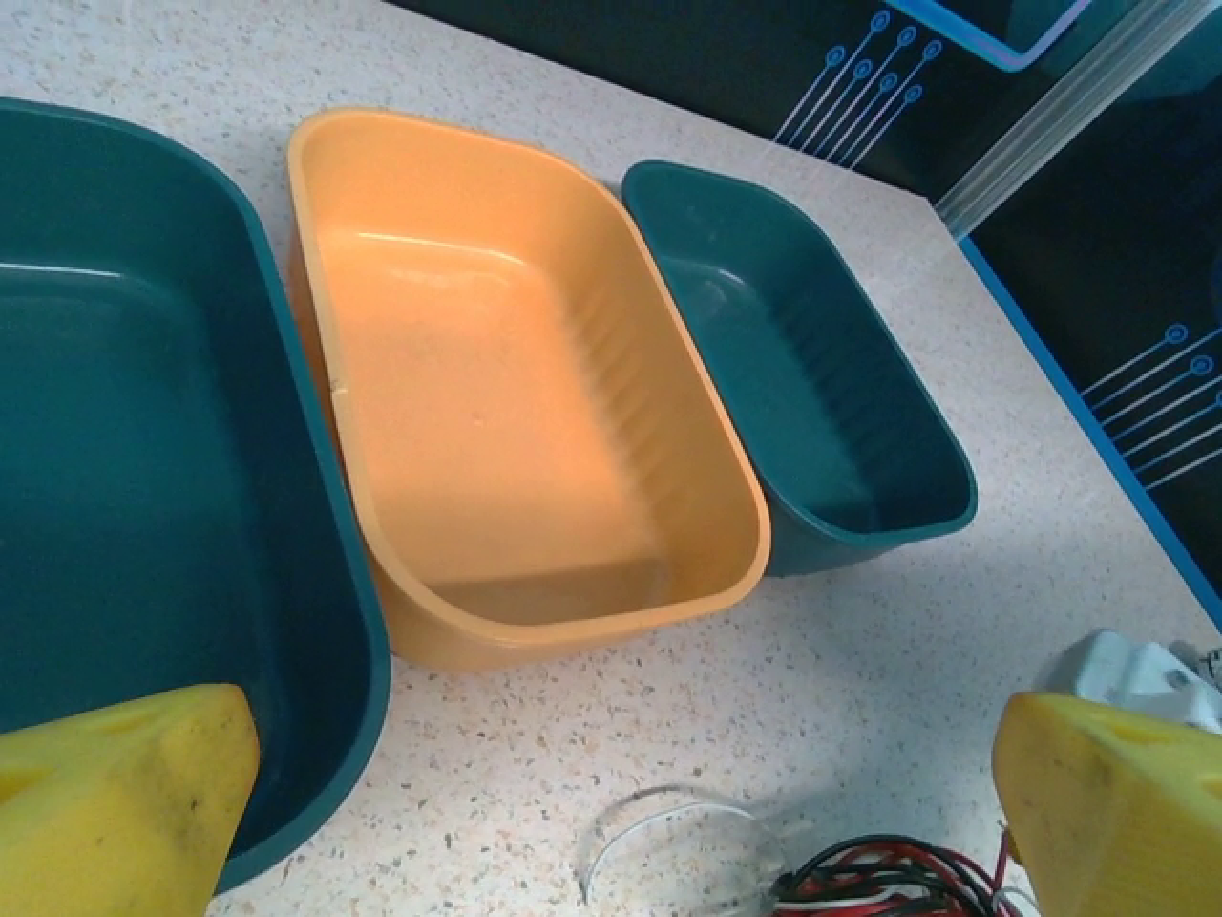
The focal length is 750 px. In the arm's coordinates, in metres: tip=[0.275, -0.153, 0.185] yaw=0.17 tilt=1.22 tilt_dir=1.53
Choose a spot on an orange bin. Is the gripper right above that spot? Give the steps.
Orange bin: pixel (516, 383)
Going straight down, the gripper lands at: (322, 912)
Offset right in the picture ≈ 0.034 m
Offset up in the picture ≈ 0.222 m
Picture right, in the arm's axes = (cos(yaw), sin(yaw)) = (cos(0.17), sin(0.17)) = (0.986, 0.169)
Picture up, in the arm's axes = (-sin(yaw), cos(yaw)) = (-0.169, 0.986)
Move = offset right · picture right + offset up · picture up = 0.034 · (0.986, 0.169) + 0.222 · (-0.169, 0.986) = (-0.004, 0.225) m
Goal = tip + move = (0.275, -0.153) + (-0.004, 0.225) = (0.271, 0.072) m
Length of the move = √((-0.004)² + 0.225²) = 0.225 m
Lined up (within 0.02 m)? 0.225 ≥ 0.02, so no
